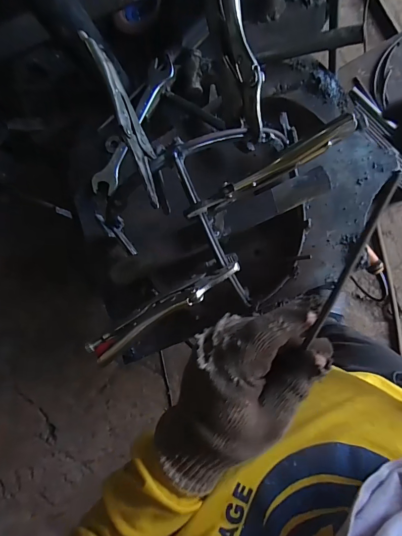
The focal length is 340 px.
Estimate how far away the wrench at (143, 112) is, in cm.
50.1
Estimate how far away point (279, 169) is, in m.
0.32
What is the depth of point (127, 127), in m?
0.36
